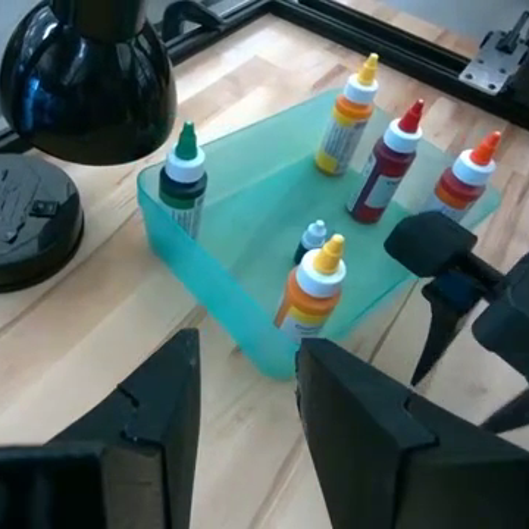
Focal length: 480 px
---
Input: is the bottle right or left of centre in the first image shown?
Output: Right
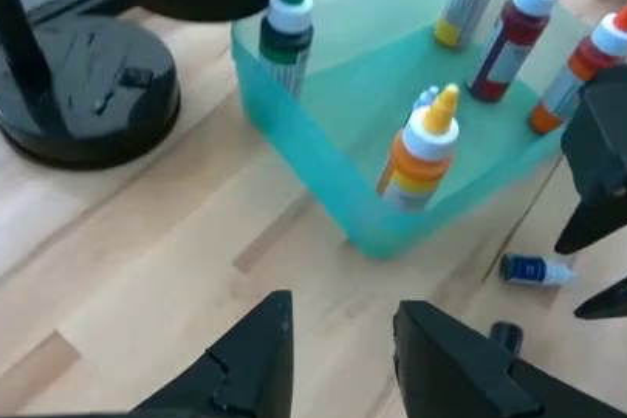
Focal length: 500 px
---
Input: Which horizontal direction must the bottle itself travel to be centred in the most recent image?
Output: Left
